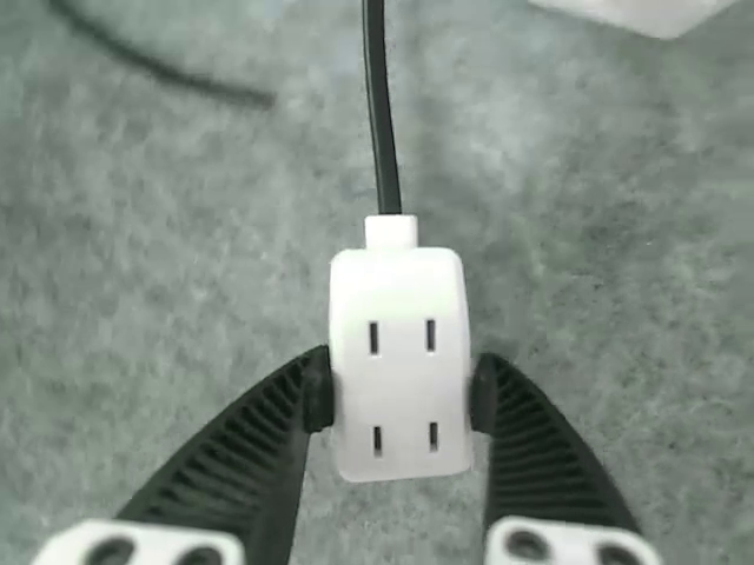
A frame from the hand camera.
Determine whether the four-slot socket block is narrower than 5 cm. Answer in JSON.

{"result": true}

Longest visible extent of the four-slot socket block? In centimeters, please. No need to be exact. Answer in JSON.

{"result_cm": 6}

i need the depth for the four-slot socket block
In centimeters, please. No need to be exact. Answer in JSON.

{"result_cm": 12}

